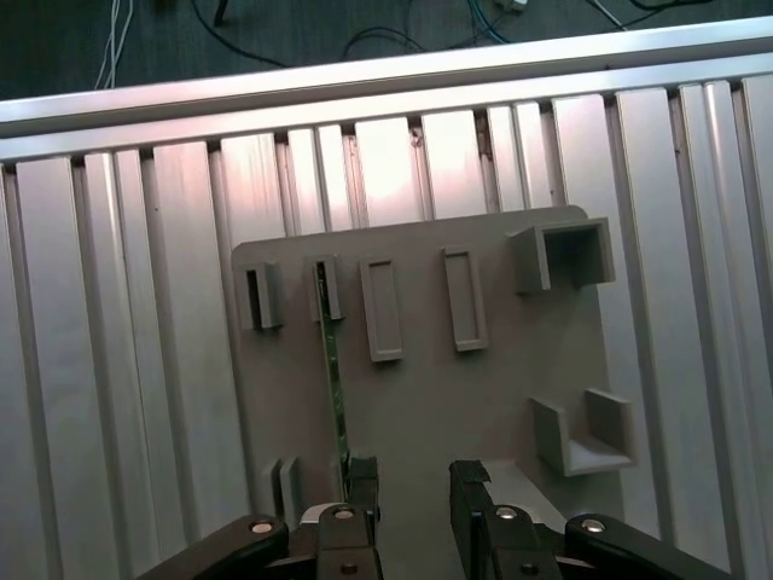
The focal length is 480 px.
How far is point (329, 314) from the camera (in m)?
0.253
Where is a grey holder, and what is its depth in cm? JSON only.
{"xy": [605, 450], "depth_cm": 24.9}
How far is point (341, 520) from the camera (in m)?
0.107
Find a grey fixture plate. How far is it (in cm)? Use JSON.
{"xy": [449, 387], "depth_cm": 27.2}
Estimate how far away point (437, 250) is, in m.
0.273
